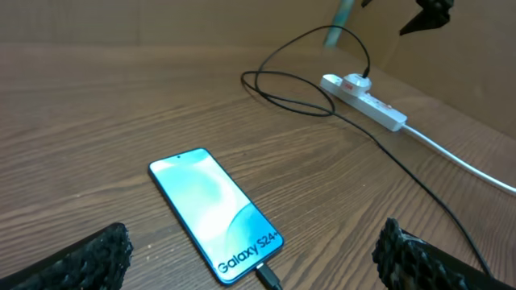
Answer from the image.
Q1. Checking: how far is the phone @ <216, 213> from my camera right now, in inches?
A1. It's 10.4 inches away.

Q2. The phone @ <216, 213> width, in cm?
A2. 7.4 centimeters

